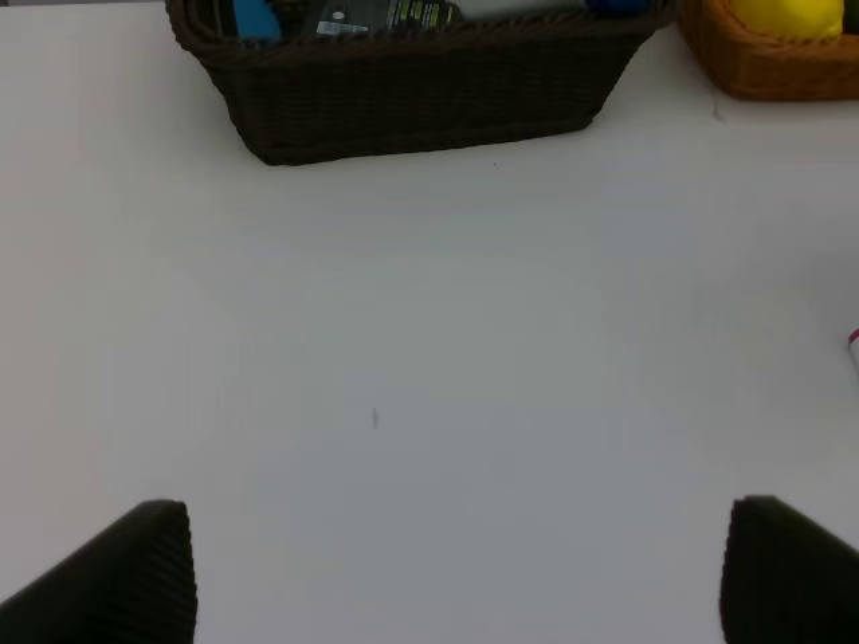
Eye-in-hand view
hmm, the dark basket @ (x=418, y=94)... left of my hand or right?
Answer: That's left.
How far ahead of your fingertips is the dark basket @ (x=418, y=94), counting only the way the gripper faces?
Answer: The dark basket @ (x=418, y=94): 41.4 cm.
